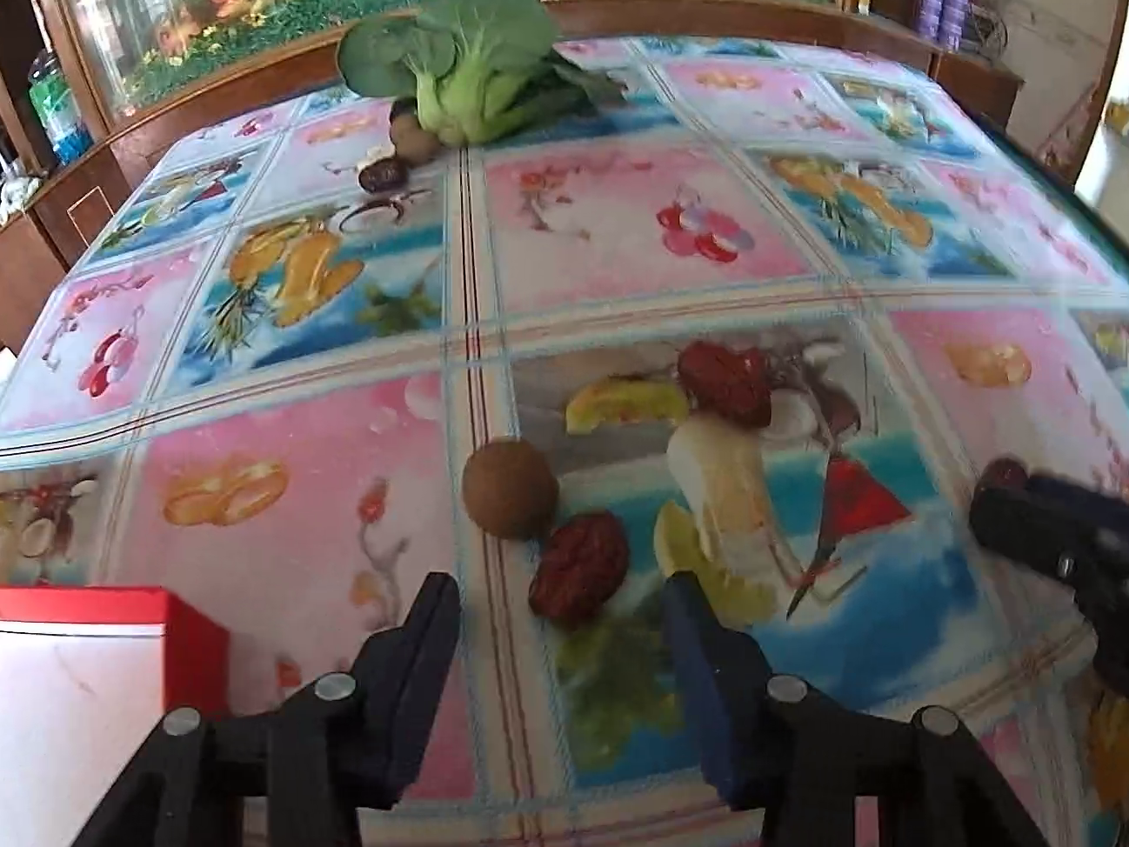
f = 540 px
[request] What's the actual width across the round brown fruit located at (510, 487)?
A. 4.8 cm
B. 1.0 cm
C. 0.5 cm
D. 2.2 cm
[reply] D
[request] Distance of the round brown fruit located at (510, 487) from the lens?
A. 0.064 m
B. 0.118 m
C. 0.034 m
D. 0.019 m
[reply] B
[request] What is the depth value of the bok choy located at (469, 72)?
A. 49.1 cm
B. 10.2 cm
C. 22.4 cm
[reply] C
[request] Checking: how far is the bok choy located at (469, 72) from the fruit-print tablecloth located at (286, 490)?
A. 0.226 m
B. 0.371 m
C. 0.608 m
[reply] A
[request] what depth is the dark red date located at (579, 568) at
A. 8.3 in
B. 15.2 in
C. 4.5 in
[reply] C
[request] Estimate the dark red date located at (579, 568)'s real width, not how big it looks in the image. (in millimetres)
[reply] 20 mm
